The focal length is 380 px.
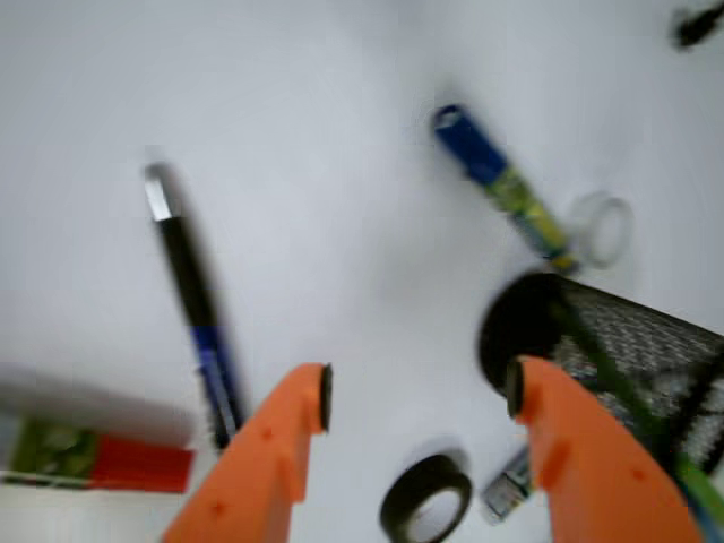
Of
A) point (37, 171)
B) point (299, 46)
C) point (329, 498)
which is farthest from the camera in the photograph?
point (329, 498)

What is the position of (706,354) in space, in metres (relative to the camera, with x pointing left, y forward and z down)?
(-0.139, 0.161, 0.032)

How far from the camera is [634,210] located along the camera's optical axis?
10.94 inches

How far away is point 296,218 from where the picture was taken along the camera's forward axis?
0.150m

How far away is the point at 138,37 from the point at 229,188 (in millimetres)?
48

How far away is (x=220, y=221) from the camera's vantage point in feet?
0.445

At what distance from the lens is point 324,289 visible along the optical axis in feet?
0.541

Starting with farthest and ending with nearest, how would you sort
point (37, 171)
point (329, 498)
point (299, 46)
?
point (329, 498), point (299, 46), point (37, 171)

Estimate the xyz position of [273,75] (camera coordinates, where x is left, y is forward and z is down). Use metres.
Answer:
(0.035, 0.132, -0.069)

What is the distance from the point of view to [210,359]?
14.0 cm

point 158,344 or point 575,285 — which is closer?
point 158,344

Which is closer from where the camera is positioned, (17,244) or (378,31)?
(17,244)

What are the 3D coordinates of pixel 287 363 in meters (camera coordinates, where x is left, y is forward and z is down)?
(0.038, 0.166, 0.037)

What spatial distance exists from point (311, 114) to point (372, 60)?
3.3 centimetres

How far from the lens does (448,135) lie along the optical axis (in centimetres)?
16.2

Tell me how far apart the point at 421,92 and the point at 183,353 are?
0.461 ft

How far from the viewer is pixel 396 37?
15.0 centimetres

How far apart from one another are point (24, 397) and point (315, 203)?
11.5 centimetres

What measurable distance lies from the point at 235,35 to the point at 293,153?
0.129 ft

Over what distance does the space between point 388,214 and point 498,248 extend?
77 millimetres

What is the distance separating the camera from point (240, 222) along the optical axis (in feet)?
0.457

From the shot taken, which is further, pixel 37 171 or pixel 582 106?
pixel 582 106

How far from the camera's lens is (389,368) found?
0.199 meters
